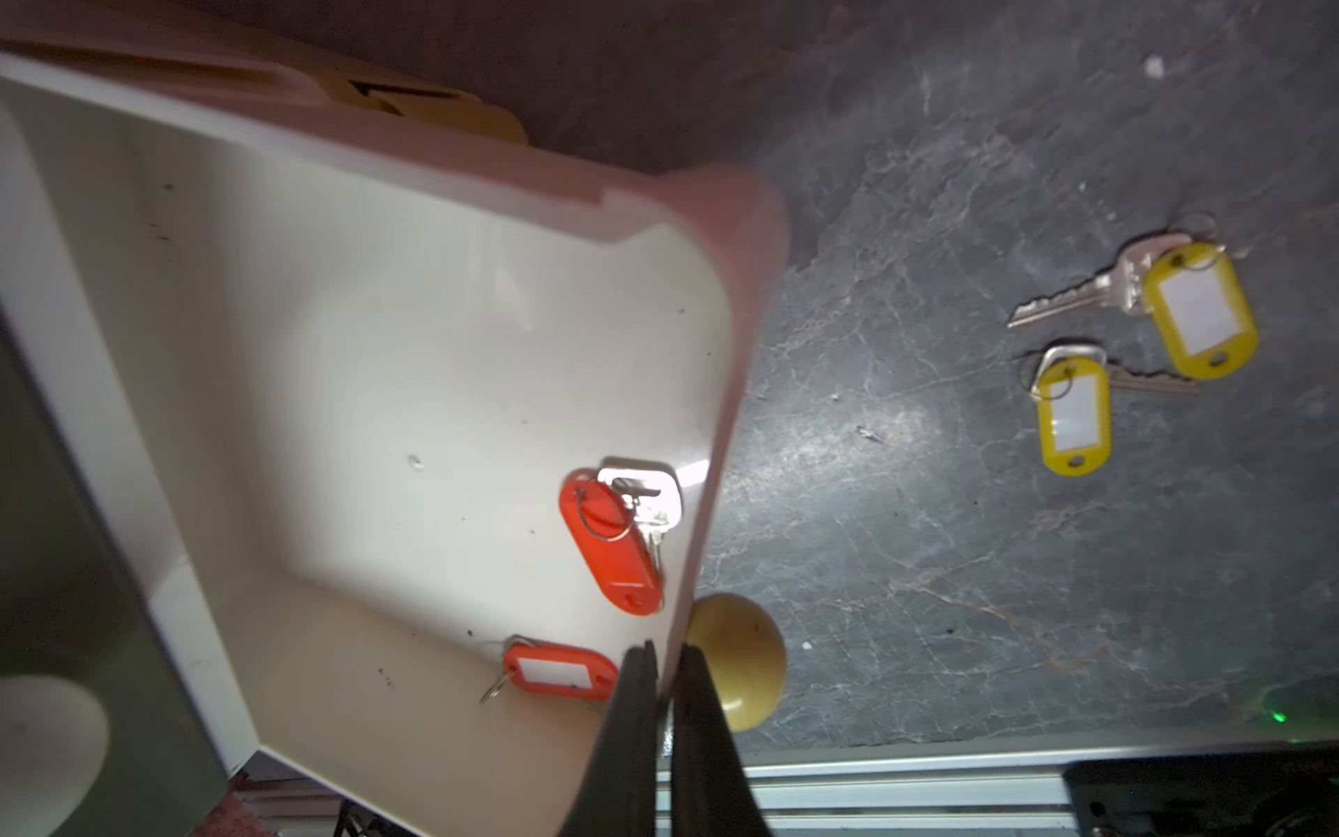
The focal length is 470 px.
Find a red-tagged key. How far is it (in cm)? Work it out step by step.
Position in the image: (597, 515)
Endpoints: (576, 473), (648, 615)
Apparent size = √((648 - 576)² + (615 - 473)²) = 159 px
True size ≈ 4.7 cm
Depth = focal length × true size / apparent size = 470 × 4.7 / 159 = 13.9 cm
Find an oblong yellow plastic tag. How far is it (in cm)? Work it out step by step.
Position in the image: (1071, 388)
Endpoints: (1071, 358), (1076, 476)
Apparent size = √((1076 - 1071)² + (476 - 358)²) = 118 px
True size ≈ 4.8 cm
Depth = focal length × true size / apparent size = 470 × 4.8 / 118 = 19.1 cm
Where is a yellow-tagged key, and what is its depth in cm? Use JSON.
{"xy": [1192, 291], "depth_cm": 15.9}
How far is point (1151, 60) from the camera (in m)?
0.144
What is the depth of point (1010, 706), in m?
0.244
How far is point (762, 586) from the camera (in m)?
0.255
